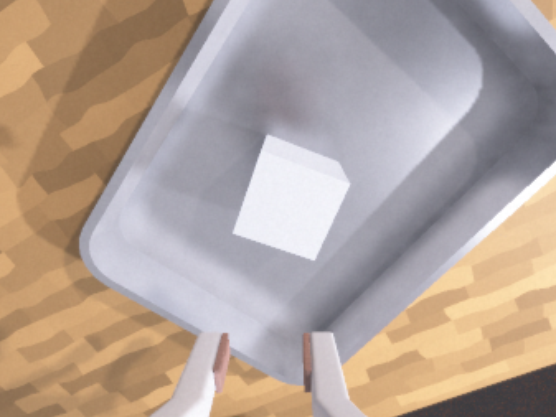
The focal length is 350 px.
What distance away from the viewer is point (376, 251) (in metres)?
0.28

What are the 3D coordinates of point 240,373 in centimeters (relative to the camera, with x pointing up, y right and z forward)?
(-16.5, -3.7, 33.8)

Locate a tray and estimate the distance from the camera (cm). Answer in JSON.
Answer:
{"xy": [355, 88], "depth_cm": 23.9}

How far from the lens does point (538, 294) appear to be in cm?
29.4

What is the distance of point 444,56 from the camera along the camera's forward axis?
230 millimetres

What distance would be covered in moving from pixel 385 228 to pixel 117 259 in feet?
0.68

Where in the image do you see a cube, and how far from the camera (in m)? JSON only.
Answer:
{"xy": [291, 198], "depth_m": 0.209}

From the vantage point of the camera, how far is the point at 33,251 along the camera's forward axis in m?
0.30

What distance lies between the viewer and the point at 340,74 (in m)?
0.24

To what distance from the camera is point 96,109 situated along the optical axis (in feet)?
0.83

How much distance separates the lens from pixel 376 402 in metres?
0.35

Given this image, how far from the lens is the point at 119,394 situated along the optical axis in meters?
0.35

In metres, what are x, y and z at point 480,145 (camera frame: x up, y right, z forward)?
(0.044, 0.147, 0.248)
